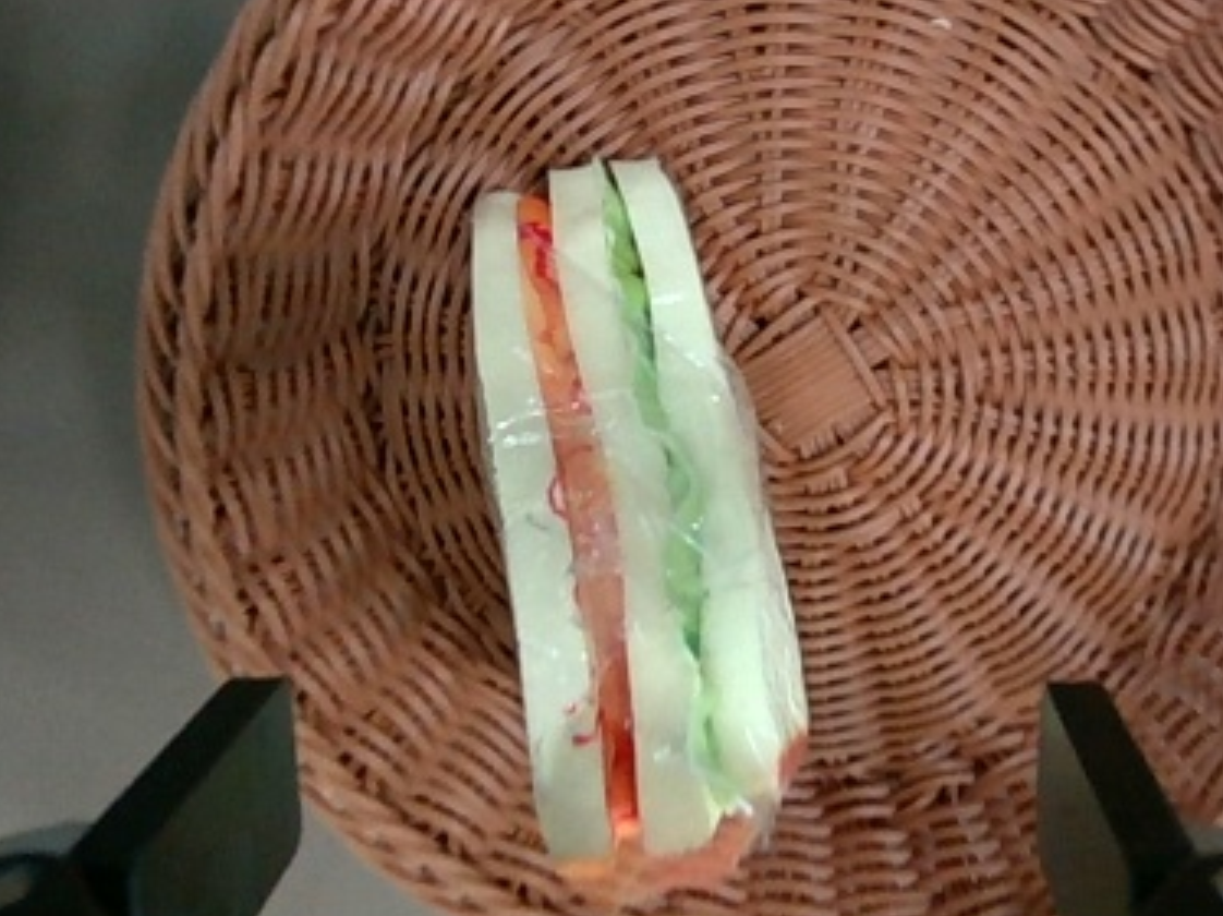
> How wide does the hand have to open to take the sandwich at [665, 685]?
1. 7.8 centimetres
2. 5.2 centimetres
2
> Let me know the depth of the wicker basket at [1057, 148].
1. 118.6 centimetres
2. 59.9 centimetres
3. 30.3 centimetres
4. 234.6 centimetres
3
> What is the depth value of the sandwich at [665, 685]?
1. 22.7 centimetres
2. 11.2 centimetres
1
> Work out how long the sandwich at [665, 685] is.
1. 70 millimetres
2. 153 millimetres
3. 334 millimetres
2
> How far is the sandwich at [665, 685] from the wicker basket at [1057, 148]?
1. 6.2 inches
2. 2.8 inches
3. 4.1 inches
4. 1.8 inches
1
